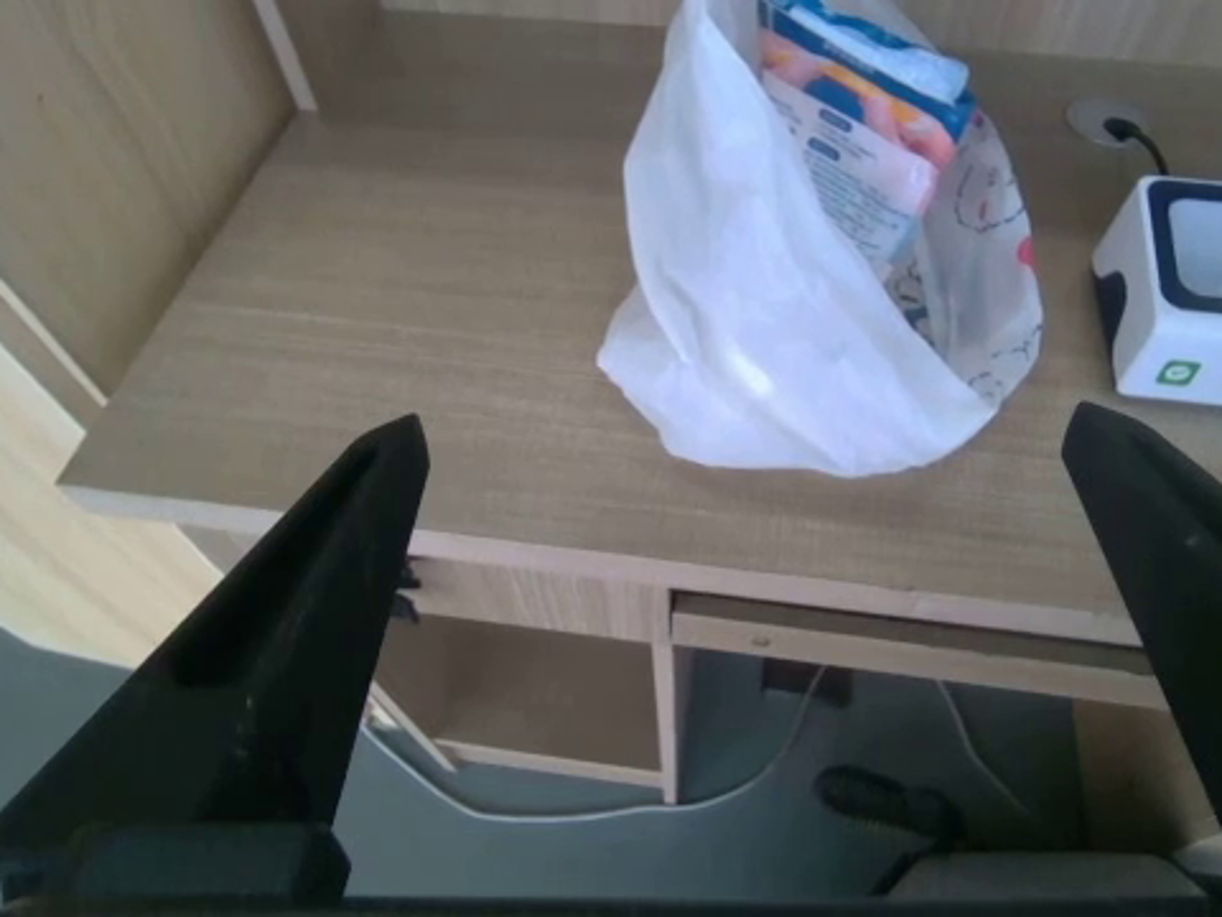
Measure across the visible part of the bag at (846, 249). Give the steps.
Real span ≈ 21.1 cm
Edge pixels: (627, 220), (1033, 275)
Span in pixels = √((1033 - 627)² + (275 - 220)²) = 410 px
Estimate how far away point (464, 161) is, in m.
0.559
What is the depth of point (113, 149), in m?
0.466
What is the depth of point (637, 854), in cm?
95.7
